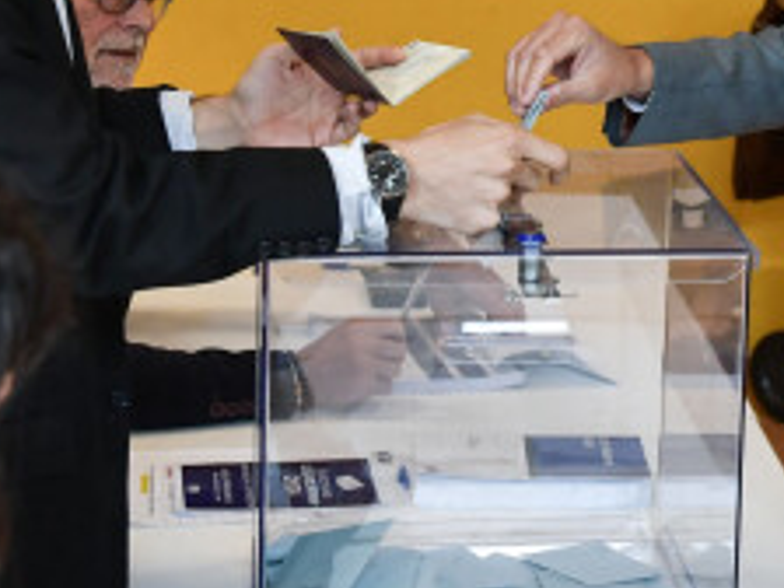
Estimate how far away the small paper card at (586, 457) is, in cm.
166.3
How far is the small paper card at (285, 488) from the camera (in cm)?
154.8
